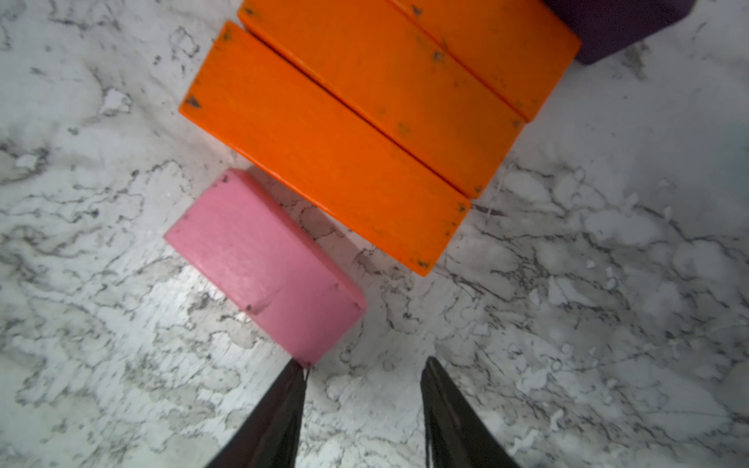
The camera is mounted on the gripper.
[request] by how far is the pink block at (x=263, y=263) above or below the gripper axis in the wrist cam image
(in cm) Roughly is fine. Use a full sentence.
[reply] From the hand camera's perspective, the pink block at (x=263, y=263) is offset from the gripper centerline by 4 centimeters up.
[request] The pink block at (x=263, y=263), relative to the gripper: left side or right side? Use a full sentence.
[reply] In the photo, the pink block at (x=263, y=263) is found to the left of the gripper.
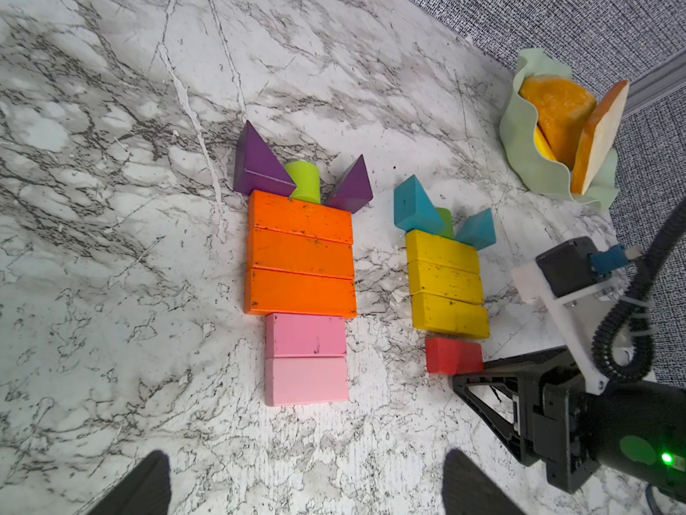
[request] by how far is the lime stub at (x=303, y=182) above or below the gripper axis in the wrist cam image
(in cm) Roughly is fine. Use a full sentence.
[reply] From the hand camera's perspective, the lime stub at (x=303, y=182) is offset from the gripper centerline by 3 centimeters up.
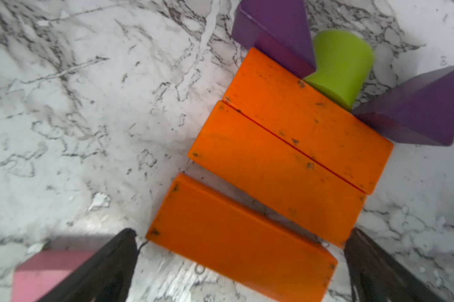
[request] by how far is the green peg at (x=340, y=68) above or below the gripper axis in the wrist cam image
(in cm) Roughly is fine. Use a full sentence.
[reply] From the hand camera's perspective, the green peg at (x=340, y=68) is offset from the gripper centerline by 6 centimeters up.
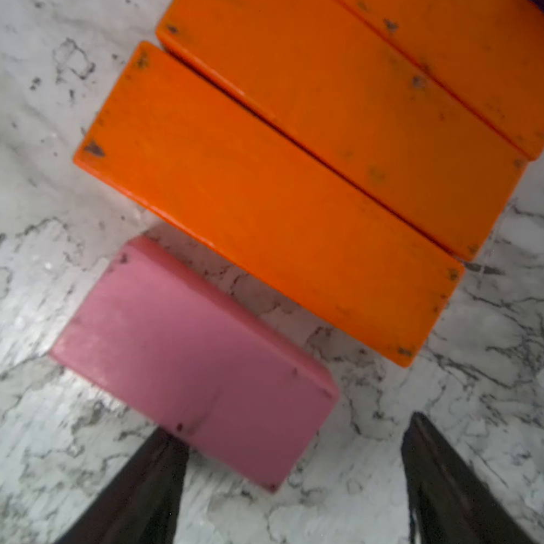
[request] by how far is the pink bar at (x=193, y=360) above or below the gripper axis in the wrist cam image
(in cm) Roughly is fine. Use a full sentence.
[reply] From the hand camera's perspective, the pink bar at (x=193, y=360) is offset from the gripper centerline by 3 centimeters up.
